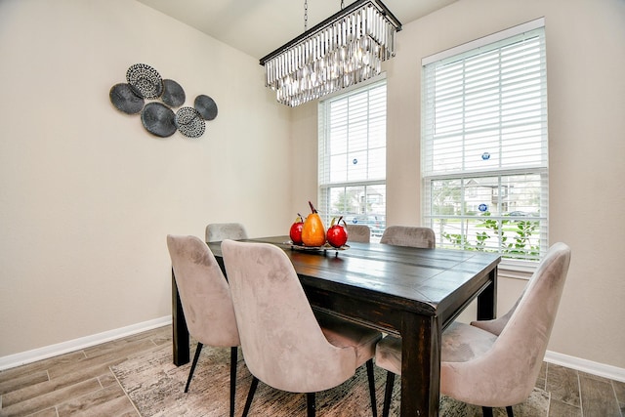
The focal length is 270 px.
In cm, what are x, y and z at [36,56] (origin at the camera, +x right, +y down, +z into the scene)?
(-200, -110, 198)

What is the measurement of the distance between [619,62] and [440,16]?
135 cm

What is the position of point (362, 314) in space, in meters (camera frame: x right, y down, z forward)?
(0.18, 0.39, 0.99)

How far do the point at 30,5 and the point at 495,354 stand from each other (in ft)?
11.3

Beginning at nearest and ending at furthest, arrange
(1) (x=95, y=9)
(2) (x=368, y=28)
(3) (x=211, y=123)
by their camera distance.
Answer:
1. (2) (x=368, y=28)
2. (1) (x=95, y=9)
3. (3) (x=211, y=123)

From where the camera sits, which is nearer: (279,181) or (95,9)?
(95,9)

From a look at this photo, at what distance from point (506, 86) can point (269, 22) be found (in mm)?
2224

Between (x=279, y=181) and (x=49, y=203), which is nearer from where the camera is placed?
(x=49, y=203)

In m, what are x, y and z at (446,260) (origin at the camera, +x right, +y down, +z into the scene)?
(0.71, 0.27, 1.45)

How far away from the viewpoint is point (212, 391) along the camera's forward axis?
159cm

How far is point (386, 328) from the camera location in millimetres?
934

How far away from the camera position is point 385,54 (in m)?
1.80

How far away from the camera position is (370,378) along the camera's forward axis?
138 centimetres

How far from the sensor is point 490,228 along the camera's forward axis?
224cm

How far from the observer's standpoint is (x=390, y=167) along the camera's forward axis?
2.78 metres

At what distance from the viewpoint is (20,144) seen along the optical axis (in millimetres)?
1907

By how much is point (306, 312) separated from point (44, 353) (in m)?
2.25

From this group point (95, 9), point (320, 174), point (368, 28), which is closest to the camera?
point (368, 28)

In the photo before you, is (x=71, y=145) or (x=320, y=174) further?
(x=320, y=174)

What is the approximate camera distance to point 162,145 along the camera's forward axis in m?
2.60

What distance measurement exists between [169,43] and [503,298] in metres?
3.73

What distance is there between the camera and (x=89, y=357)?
1969 mm

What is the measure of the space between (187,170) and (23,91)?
4.01ft
